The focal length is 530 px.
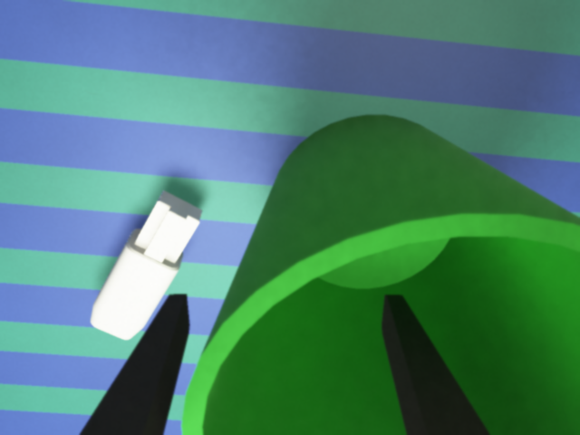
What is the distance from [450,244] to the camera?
14.4 centimetres

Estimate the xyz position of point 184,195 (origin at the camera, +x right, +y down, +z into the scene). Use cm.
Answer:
(-2.9, -0.6, 14.3)

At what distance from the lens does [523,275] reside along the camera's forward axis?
0.375ft

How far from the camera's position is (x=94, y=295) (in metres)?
0.158

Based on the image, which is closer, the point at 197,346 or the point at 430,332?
the point at 430,332

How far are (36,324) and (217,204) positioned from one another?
0.071 m

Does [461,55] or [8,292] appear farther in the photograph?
[8,292]

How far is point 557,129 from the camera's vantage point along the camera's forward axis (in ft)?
0.444

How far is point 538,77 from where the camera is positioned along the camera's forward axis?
129mm

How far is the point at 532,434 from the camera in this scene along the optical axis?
0.104 metres

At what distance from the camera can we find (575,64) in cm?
12.8

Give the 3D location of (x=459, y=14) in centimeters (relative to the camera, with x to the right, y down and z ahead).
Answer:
(3.9, -4.7, 12.2)

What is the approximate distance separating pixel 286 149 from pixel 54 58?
0.196 feet

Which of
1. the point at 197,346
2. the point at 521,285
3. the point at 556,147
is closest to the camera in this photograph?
the point at 521,285

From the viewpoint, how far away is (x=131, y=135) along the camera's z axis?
0.134 meters

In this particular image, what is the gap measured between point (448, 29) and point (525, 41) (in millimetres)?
19

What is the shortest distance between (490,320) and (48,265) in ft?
0.396
